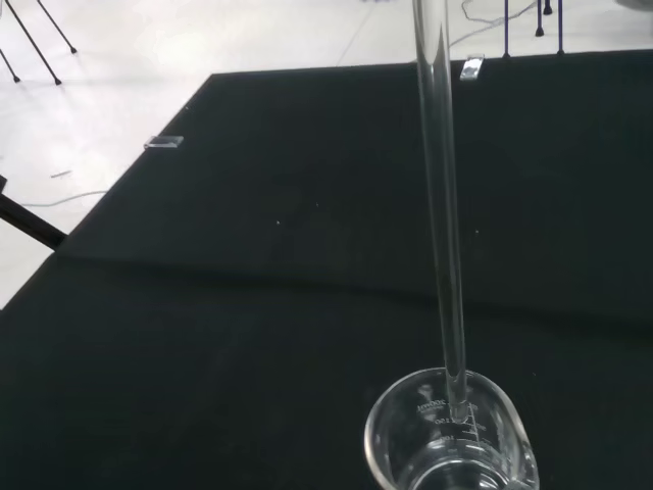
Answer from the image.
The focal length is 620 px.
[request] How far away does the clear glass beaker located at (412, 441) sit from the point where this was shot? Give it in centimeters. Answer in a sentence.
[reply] The clear glass beaker located at (412, 441) is at a depth of 32.1 cm.
